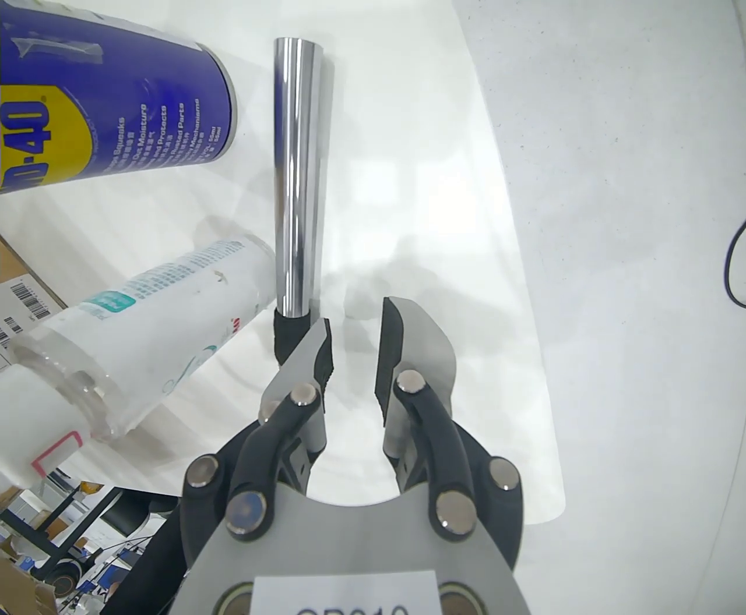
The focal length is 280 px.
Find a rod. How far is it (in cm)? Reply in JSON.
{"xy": [298, 175], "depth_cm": 10.7}
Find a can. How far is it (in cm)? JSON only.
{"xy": [117, 99], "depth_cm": 6.9}
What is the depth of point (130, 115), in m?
0.074
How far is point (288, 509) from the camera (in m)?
0.058
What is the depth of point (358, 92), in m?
0.095
